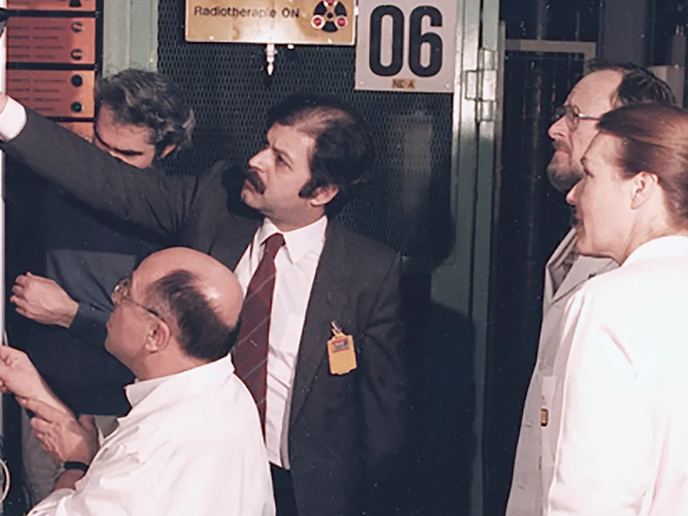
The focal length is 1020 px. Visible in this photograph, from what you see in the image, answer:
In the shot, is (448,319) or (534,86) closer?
(448,319)

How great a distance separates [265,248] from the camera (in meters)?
2.62

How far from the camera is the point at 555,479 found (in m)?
1.51

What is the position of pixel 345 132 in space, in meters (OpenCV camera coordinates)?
(0.00, -0.32, 2.66)

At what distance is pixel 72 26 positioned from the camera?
260cm

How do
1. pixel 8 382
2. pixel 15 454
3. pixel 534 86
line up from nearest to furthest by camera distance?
pixel 8 382
pixel 15 454
pixel 534 86

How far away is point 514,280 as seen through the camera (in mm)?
3625

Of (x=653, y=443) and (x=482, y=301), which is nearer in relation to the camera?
(x=653, y=443)

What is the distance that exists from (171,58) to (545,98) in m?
1.49

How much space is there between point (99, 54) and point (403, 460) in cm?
130

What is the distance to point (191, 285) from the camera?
1.74m

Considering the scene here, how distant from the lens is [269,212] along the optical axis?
2635mm

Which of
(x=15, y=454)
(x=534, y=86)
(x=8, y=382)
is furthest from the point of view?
(x=534, y=86)

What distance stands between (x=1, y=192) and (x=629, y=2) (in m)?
2.38

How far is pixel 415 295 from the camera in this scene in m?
2.66

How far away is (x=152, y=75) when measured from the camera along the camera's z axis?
2.62 m

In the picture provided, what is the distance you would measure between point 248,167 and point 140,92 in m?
0.34

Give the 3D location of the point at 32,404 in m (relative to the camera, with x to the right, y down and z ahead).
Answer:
(-0.58, 0.27, 1.91)

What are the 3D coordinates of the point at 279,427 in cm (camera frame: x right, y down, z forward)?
(-16, 42, 256)

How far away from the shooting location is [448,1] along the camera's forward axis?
8.46ft

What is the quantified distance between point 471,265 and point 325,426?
0.56 metres

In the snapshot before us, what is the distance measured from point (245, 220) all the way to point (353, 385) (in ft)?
1.65

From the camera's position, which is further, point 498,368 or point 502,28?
point 498,368
